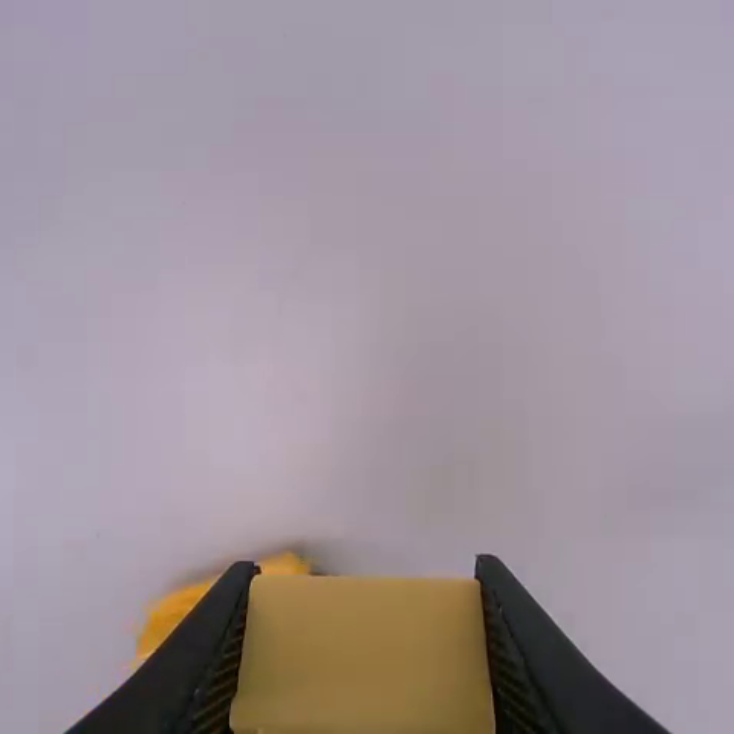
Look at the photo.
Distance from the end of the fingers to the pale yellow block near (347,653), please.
Estimated at 18 millimetres.
